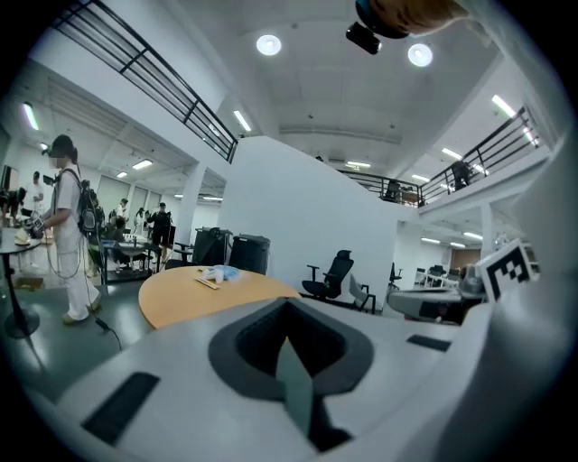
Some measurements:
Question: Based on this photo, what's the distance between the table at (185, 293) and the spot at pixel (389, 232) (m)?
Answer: 3.09 m.

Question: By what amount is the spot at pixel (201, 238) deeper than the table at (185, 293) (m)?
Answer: 1.50 m.

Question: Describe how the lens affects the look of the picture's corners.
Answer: The wide fisheye-style lens leaves the corners dark and makes the scene look curved.

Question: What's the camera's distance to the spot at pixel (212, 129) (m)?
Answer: 2.55 m.

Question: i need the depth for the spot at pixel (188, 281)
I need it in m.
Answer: 0.71 m.

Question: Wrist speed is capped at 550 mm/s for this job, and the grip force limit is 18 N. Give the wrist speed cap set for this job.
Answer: 550 mm/s

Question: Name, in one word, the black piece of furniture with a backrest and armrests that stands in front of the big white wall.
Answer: Chair

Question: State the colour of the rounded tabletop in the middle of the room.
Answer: The rounded tabletop is a light orange-tan colour.

